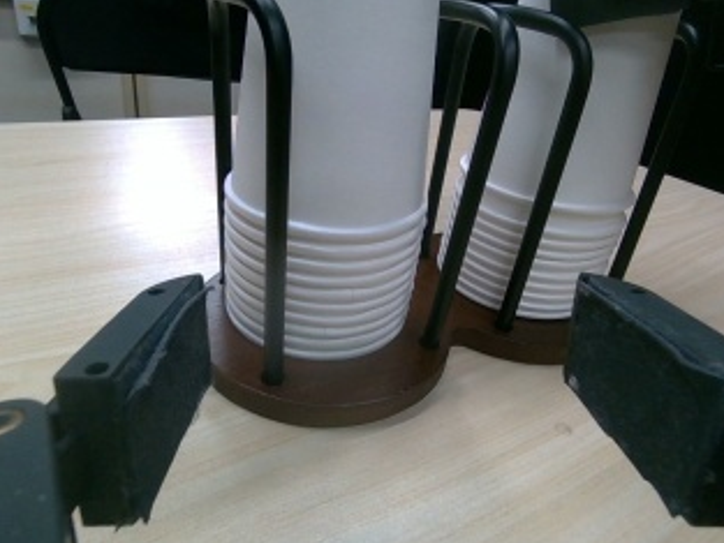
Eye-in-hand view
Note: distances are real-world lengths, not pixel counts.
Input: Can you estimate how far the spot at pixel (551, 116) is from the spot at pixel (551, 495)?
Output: 13.2cm
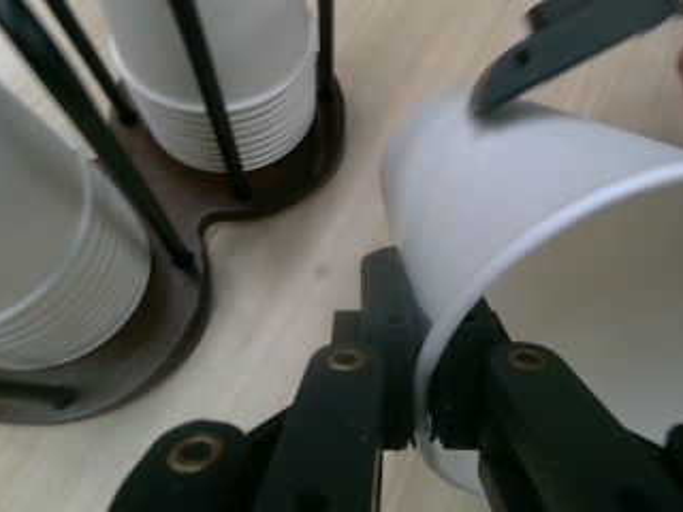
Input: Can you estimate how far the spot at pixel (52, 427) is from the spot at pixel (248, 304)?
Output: 8.5cm
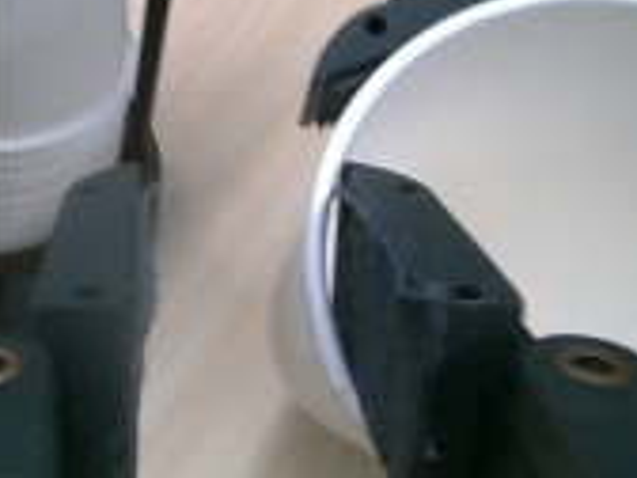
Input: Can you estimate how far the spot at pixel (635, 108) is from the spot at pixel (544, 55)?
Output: 1.8cm
